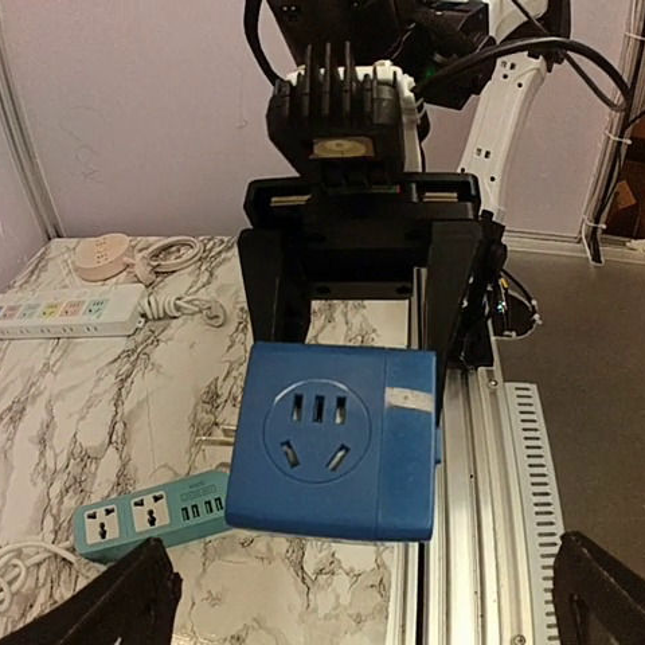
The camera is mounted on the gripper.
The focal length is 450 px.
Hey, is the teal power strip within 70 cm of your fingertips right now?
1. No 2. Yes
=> 2
